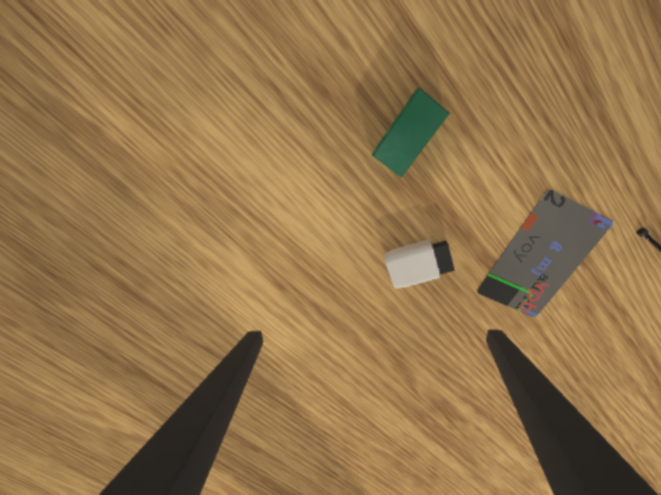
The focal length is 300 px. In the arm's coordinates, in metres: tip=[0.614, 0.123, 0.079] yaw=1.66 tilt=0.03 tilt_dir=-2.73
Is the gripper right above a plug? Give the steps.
Plug: at (419, 263)
Spot straight below the gripper: (374, 253)
Error right in the image ≈ 0.029 m
Error up in the image ≈ -0.001 m
Image right, in the arm's axes = (cos(yaw), sin(yaw)) = (cos(1.66), sin(1.66)) = (-0.089, 0.996)
Image up, in the arm's axes = (-sin(yaw), cos(yaw)) = (-0.996, -0.089)
Move = error right × image right + error up × image up = 0.029 × (-0.089, 0.996) + (-0.001) × (-0.996, -0.089) = (-0.002, 0.029) m
New position = tip + move = (0.614, 0.123) + (-0.002, 0.029) = (0.612, 0.152) m
Length of the move = √((-0.002)² + 0.029²) = 0.029 m
Lined up (within 0.02 m)? 0.029 ≥ 0.02, so no
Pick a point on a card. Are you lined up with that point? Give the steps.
Card: at (544, 253)
Spot straight below the gripper: (374, 253)
Error right in the image ≈ 0.118 m
Error up in the image ≈ -0.001 m
Image right, in the arm's axes = (cos(yaw), sin(yaw)) = (cos(1.66), sin(1.66)) = (-0.089, 0.996)
Image up, in the arm's axes = (-sin(yaw), cos(yaw)) = (-0.996, -0.089)
Move = error right × image right + error up × image up = 0.118 × (-0.089, 0.996) + (-0.001) × (-0.996, -0.089) = (-0.010, 0.118) m
New position = tip + move = (0.614, 0.123) + (-0.010, 0.118) = (0.604, 0.241) m
Length of the move = √((-0.010)² + 0.118²) = 0.118 m
Lined up (within 0.02 m)? 0.118 ≥ 0.02, so no
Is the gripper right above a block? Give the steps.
Block: at (411, 132)
Spot straight below the gripper: (374, 253)
Error right in the image ≈ 0.019 m
Error up in the image ≈ 0.080 m
Image right, in the arm's axes = (cos(yaw), sin(yaw)) = (cos(1.66), sin(1.66)) = (-0.089, 0.996)
Image up, in the arm's axes = (-sin(yaw), cos(yaw)) = (-0.996, -0.089)
Move = error right × image right + error up × image up = 0.019 × (-0.089, 0.996) + 0.080 × (-0.996, -0.089) = (-0.081, 0.012) m
New position = tip + move = (0.614, 0.123) + (-0.081, 0.012) = (0.533, 0.135) m
Length of the move = √((-0.081)² + 0.012²) = 0.082 m
Lined up (within 0.02 m)? 0.082 ≥ 0.02, so no
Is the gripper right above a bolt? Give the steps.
Bolt: at (650, 239)
Spot straight below the gripper: (374, 253)
Error right in the image ≈ 0.185 m
Error up in the image ≈ 0.012 m
Image right, in the arm's axes = (cos(yaw), sin(yaw)) = (cos(1.66), sin(1.66)) = (-0.089, 0.996)
Image up, in the arm's axes = (-sin(yaw), cos(yaw)) = (-0.996, -0.089)
Move = error right × image right + error up × image up = 0.185 × (-0.089, 0.996) + 0.012 × (-0.996, -0.089) = (-0.028, 0.183) m
New position = tip + move = (0.614, 0.123) + (-0.028, 0.183) = (0.586, 0.306) m
Length of the move = √((-0.028)² + 0.183²) = 0.185 m
Lined up (within 0.02 m)? 0.185 ≥ 0.02, so no
